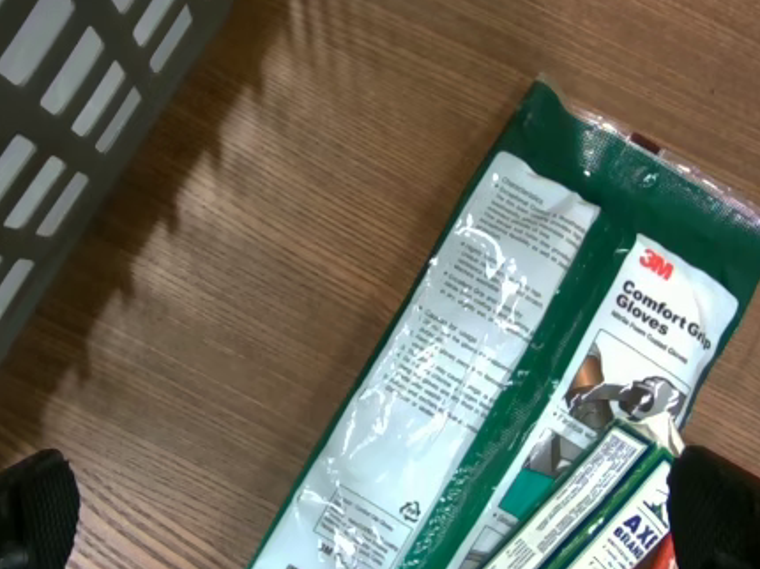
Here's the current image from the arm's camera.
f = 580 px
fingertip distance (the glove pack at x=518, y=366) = 6.0 in
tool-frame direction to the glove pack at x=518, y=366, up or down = down
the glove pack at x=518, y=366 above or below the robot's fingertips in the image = above
